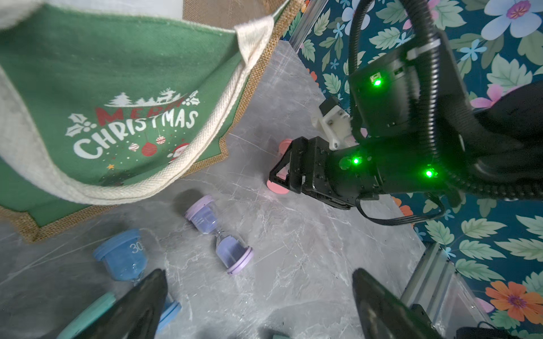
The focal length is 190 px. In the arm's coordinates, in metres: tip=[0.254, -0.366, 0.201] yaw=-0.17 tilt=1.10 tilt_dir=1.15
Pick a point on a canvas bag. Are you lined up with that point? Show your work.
Canvas bag: at (112, 121)
Where the gripper would land if lowered vertically: (196, 291)
Offset right in the image ≈ -0.108 m
Offset up in the image ≈ 0.104 m
Image right, in the arm's axes = (cos(yaw), sin(yaw)) = (cos(-0.17), sin(-0.17)) = (0.986, -0.169)
Image up, in the arm's axes = (-sin(yaw), cos(yaw)) = (0.169, 0.986)
Move = offset right × image right + offset up × image up = -0.108 × (0.986, -0.169) + 0.104 × (0.169, 0.986) = (-0.089, 0.121) m
Goal = tip + move = (0.254, -0.366) + (-0.089, 0.121) = (0.165, -0.245) m
Length of the move = √((-0.089)² + 0.121²) = 0.150 m
Lined up (within 0.02 m)? 0.150 ≥ 0.02, so no
